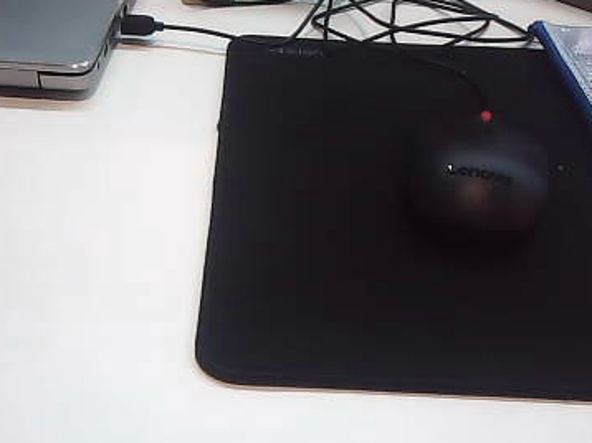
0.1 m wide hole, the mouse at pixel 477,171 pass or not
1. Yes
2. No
1
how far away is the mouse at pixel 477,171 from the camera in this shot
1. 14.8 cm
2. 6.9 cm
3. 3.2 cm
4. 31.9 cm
4
